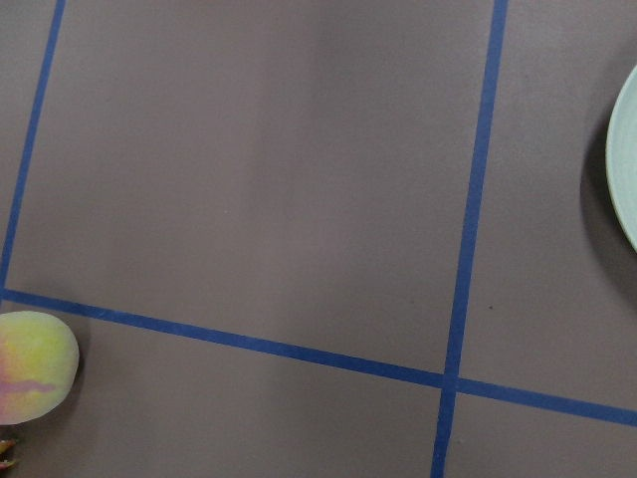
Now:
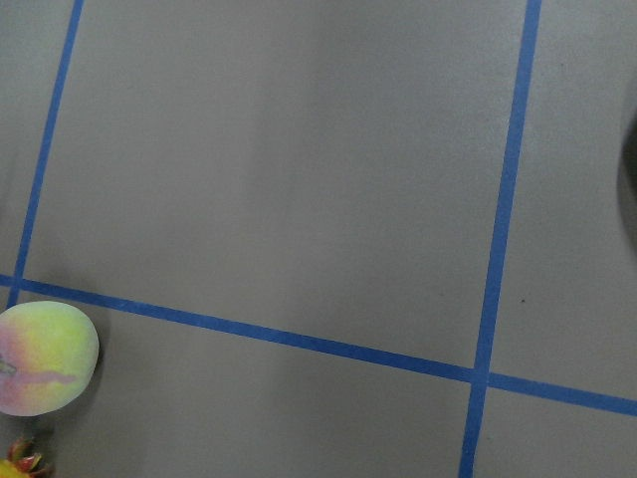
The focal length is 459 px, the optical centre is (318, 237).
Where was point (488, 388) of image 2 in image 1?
[457, 393]
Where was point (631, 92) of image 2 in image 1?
[593, 103]
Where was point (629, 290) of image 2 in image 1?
[592, 296]
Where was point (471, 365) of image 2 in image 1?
[441, 371]
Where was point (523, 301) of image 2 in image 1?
[490, 307]
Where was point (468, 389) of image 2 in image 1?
[438, 395]
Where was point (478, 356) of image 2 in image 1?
[447, 361]
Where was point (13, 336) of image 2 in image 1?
out of view
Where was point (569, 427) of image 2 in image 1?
[536, 430]
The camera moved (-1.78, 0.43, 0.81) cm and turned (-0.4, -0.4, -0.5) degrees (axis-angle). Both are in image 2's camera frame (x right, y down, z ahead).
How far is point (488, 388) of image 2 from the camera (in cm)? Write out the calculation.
In image 1: (457, 393)
Lens distortion: small
Without the rotation = (457, 393) rotated by (0.4, 0.4, 0.5) degrees = (459, 391)
Disparity in x = 459 - 488 = -29 px
Pixels from centre = 459 - 318 = 141 px
Depth = (focal length * move right - pixels from centre * move ahead) / disparity = (459 * (-1.78) - 141 * 0.81) / (-29) = (-817.02 - 114.21) / (-29) = -931.23 / (-29) = 32.1 cm
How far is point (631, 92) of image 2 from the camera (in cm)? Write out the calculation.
In image 1: (593, 103)
Lens distortion: small
Without the rotation = (593, 103) rotated by (0.4, 0.4, 0.5) degrees = (599, 101)
Disparity in x = 599 - 631 = -32 px
Pixels from centre = 599 - 318 = 281 px
Depth = (focal length * move right - pixels from centre * move ahead) / disparity = (459 * (-1.78) - 281 * 0.81) / (-32) = (-817.02 - 227.61) / (-32) = -1044.63 / (-32) = 32.6 cm
